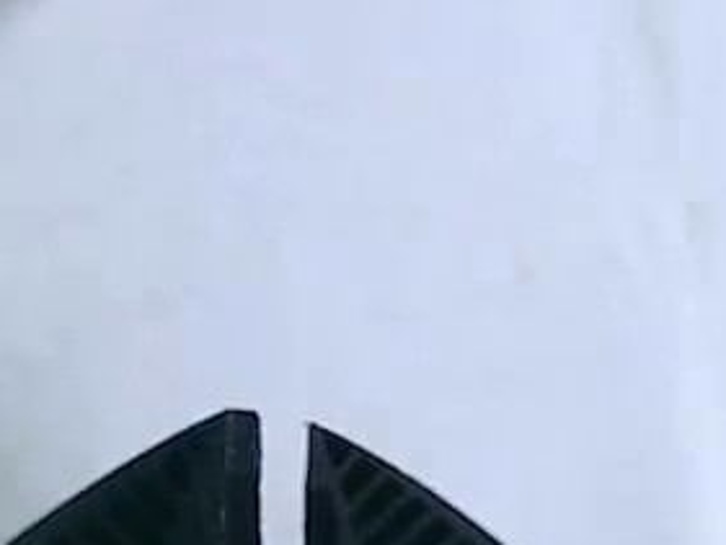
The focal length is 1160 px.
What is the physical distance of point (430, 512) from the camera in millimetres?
118

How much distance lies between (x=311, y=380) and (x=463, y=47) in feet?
0.309

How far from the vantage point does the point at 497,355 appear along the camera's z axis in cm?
27.0

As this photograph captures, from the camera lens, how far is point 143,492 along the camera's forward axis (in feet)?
0.385

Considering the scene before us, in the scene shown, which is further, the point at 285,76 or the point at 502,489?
the point at 285,76

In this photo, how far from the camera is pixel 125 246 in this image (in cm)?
28.5

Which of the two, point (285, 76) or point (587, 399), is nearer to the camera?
point (587, 399)

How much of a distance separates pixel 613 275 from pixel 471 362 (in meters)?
0.040

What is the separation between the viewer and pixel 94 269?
0.283 m

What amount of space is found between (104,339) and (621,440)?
123 millimetres

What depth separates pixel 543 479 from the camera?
10.26 inches

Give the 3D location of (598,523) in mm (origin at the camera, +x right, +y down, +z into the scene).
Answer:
(52, 55, 257)

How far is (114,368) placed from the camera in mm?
275

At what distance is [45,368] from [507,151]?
0.124 metres

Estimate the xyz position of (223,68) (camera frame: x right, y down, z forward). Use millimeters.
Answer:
(-36, -53, 299)

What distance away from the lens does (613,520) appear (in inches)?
10.10

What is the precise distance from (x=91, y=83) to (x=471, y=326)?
117 mm

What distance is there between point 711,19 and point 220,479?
219 mm

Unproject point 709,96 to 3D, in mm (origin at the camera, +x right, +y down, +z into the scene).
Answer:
(85, -43, 289)

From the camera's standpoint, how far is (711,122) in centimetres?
28.7
